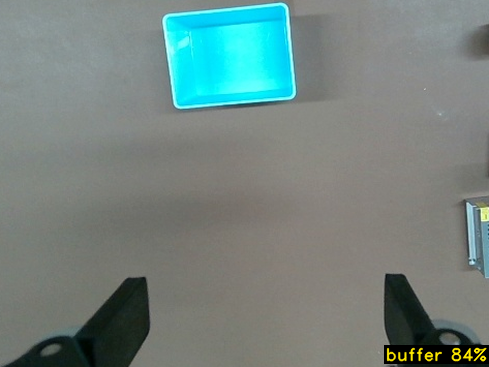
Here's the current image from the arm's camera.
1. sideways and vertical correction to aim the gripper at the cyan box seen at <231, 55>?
left 2.9 inches, up 5.2 inches
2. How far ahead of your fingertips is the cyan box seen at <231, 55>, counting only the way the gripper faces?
14.8 inches
